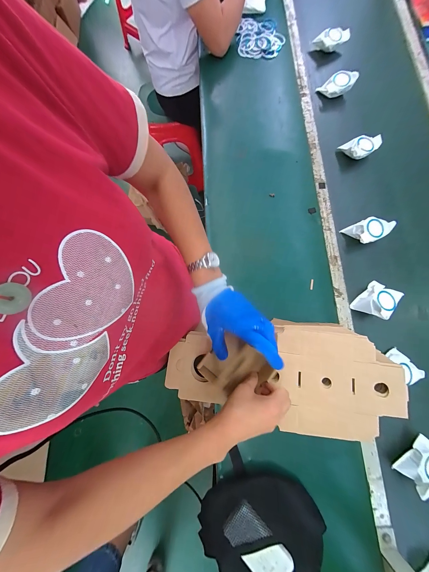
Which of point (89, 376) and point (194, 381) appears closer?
point (89, 376)

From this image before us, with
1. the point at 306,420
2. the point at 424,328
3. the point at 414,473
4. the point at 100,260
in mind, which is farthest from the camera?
the point at 424,328

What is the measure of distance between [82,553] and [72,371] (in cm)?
20.2

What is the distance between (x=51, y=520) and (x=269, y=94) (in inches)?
42.34

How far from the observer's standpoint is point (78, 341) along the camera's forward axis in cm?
18.4

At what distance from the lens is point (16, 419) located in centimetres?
15.1

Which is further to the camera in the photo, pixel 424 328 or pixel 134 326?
pixel 424 328

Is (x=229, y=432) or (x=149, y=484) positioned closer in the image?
(x=149, y=484)

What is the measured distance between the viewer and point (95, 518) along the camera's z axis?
21.9 cm

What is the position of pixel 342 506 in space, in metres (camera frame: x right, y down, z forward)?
(0.321, 0.552, 0.510)

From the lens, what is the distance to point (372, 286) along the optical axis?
57.1 centimetres

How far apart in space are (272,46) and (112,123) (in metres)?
0.922

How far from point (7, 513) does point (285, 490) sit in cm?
50.5

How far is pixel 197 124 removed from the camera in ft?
3.219

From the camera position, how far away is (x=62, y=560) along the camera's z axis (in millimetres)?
200

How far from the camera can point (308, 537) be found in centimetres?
43.2

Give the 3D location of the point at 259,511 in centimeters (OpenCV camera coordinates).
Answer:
(9.9, 49.4, 44.7)

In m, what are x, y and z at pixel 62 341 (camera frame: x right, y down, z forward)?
(-0.130, 0.047, 0.174)

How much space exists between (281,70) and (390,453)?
1.220 m

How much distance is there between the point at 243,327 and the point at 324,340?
0.215 meters

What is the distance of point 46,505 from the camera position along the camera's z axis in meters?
0.215

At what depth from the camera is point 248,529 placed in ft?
1.416

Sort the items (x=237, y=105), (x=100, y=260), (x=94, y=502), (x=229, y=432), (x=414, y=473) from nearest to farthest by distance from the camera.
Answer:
(x=100, y=260) → (x=94, y=502) → (x=229, y=432) → (x=414, y=473) → (x=237, y=105)
